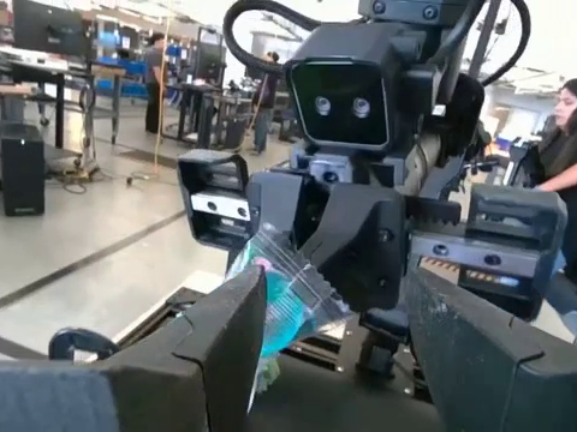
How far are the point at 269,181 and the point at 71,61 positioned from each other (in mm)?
4377

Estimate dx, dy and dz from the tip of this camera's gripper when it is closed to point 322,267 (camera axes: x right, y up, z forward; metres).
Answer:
(-0.001, 0.000, 0.045)

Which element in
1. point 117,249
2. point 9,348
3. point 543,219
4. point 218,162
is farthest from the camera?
point 117,249

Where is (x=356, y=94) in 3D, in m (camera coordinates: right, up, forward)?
(0.030, 0.053, 0.169)

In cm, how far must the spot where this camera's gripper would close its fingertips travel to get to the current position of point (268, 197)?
8.0

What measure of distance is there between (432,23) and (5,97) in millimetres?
3952

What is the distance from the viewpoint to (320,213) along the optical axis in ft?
0.64

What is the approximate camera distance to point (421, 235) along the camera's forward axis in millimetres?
167

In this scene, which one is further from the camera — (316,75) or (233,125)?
(233,125)

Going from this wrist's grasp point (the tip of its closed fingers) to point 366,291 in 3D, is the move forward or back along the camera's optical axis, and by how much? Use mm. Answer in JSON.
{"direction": "forward", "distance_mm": 66}

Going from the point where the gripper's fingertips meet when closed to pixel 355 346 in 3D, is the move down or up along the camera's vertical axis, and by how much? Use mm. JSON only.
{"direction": "down", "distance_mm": 212}

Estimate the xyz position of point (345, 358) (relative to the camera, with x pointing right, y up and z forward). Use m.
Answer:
(0.097, -0.240, 0.650)

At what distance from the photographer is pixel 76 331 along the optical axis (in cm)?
55.6

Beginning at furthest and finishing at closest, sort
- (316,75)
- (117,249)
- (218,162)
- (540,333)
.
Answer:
(117,249) → (218,162) → (316,75) → (540,333)

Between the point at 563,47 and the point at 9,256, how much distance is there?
5.71 m

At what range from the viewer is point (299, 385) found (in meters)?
0.58

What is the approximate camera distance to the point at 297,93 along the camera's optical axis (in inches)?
7.10

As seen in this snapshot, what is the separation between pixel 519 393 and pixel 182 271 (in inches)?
106.90

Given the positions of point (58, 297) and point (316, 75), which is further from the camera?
point (58, 297)

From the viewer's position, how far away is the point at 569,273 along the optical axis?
7.354 ft

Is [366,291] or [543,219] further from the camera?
[366,291]

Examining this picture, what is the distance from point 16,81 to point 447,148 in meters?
4.26

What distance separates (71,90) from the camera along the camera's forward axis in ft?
13.73

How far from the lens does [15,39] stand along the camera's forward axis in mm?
3391

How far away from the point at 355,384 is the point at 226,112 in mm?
4912

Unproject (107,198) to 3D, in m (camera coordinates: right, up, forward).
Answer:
(-1.659, 0.159, 3.636)

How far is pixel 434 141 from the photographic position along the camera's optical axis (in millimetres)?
270
